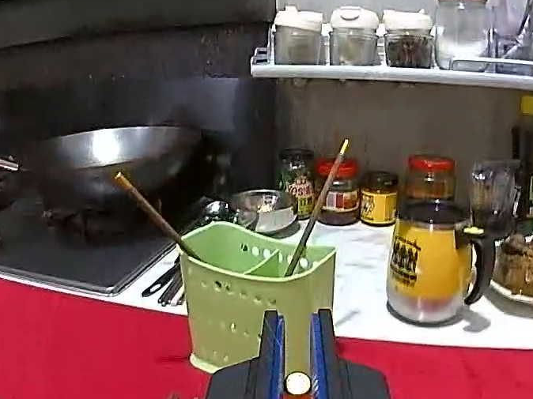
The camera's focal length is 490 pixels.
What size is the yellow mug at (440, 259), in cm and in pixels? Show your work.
Actual span ≈ 14.6 cm
Edge pixels: (440, 201), (440, 322)
Apparent span = 322 − 201 = 121 px
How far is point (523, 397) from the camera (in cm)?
41.7
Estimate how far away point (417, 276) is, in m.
0.540
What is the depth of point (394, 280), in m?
0.568
